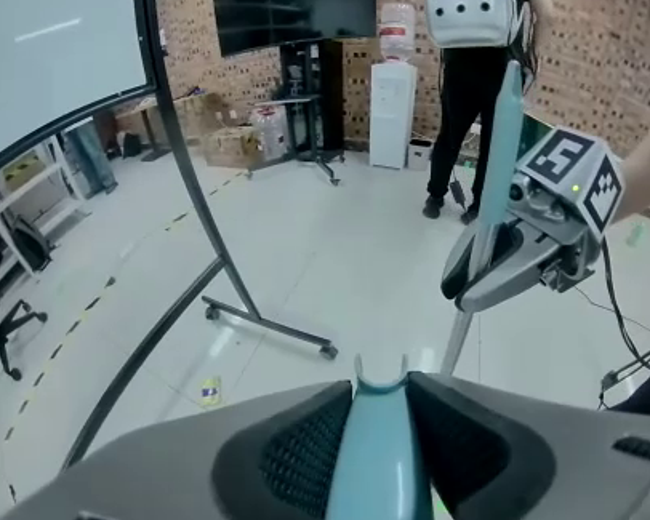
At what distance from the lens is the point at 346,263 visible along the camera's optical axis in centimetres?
116.3

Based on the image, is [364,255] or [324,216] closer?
[364,255]

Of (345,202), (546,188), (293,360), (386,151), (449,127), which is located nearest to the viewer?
(546,188)

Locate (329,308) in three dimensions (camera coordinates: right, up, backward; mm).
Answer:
(14, -197, -981)

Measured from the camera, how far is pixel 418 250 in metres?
1.178

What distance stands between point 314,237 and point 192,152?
259.6 centimetres

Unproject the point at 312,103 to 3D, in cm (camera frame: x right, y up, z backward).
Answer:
(-14.2, 129.4, -181.2)

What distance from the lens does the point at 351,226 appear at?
1.380 metres

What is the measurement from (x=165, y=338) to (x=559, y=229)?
1.240 m

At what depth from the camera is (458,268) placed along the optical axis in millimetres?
207

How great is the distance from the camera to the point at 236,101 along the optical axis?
2.548 metres

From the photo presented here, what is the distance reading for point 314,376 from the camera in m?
0.777

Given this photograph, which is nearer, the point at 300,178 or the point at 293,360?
the point at 293,360

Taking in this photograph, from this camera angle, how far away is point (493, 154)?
13.4 centimetres

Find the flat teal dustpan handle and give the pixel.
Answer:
(383,495)

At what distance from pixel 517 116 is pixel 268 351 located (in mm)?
933

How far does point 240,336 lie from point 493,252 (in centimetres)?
92.9

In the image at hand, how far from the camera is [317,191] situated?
1.744 meters
